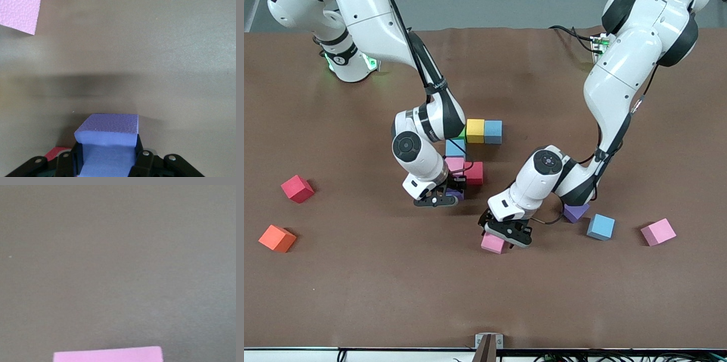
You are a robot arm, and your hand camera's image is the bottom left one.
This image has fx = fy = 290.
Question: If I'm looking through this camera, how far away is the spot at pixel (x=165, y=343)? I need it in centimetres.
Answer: 22.8 cm

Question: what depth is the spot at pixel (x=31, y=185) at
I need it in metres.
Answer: 0.262 m

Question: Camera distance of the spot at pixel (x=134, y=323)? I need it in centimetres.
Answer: 22.9 cm

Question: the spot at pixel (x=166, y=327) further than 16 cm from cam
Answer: Yes

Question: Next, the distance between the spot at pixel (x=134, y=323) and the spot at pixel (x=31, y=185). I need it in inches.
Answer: 5.9 in

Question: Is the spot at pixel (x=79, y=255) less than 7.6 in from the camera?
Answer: No

